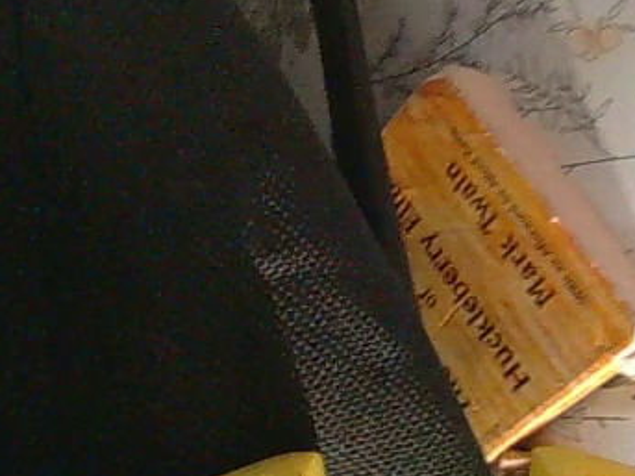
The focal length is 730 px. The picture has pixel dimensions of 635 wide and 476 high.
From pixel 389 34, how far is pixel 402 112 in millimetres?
51

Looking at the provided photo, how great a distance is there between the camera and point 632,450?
210 mm

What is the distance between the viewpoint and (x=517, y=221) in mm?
212

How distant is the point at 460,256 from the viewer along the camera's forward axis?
22.8 centimetres

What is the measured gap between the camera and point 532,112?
232mm

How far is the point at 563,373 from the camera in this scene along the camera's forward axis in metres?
0.20

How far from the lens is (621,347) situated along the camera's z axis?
0.636ft

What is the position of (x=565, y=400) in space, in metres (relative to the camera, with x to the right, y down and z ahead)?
(0.074, 0.049, 0.211)

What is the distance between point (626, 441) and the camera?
21.1cm

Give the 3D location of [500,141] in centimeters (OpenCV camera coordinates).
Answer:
(5.7, -3.0, 21.7)

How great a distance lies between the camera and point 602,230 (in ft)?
0.69

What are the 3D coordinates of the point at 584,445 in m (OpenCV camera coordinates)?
(0.085, 0.066, 0.223)

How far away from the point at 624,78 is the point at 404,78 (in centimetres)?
9.1

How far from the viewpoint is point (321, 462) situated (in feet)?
0.30
